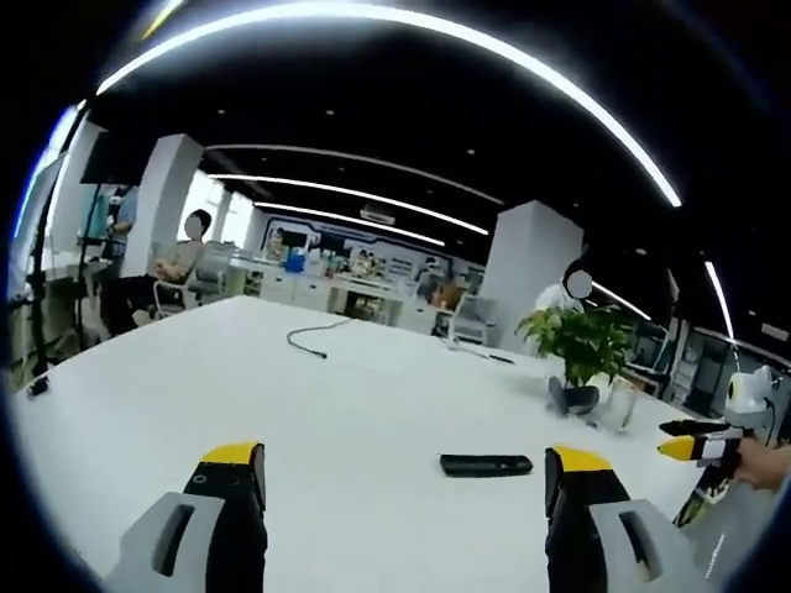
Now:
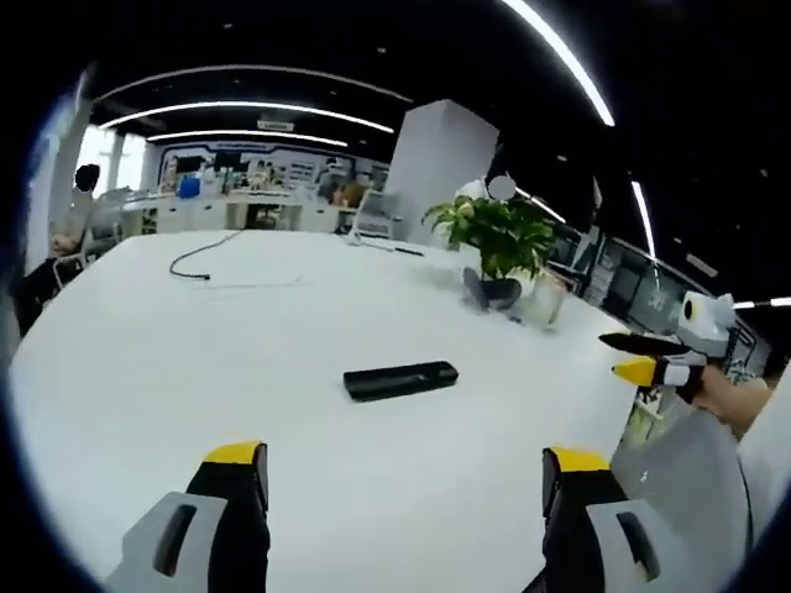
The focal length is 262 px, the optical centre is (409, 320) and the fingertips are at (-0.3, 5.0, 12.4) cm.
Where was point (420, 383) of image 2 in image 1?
[502, 471]
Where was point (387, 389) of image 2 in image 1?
[474, 472]
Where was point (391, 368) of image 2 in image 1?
[479, 456]
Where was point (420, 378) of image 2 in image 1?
[502, 467]
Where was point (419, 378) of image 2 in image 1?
[501, 466]
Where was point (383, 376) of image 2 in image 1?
[472, 461]
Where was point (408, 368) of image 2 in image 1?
[493, 458]
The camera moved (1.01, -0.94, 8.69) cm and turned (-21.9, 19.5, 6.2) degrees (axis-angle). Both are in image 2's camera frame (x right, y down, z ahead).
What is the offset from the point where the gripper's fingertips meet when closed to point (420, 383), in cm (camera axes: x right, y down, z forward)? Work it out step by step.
In image 1: (502, 471)
Lens distortion: too large to triangulate
Depth ≈ 31.3 cm
Right of the camera ≈ 1.4 cm
Down from the camera ≈ 7.7 cm
Offset = (right, down, depth) - fingertips = (1.4, 7.7, 31.3) - (-0.3, 5.0, 12.4) = (1.7, 2.7, 18.9) cm
Is that point where the fingertips would close? no
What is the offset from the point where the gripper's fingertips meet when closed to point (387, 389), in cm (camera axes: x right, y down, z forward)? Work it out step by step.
In image 1: (474, 472)
Lens distortion: too large to triangulate
Depth ≈ 28.8 cm
Right of the camera ≈ -2.5 cm
Down from the camera ≈ 7.8 cm
Offset = (right, down, depth) - fingertips = (-2.5, 7.8, 28.8) - (-0.3, 5.0, 12.4) = (-2.2, 2.8, 16.4) cm
Is that point where the fingertips would close? no
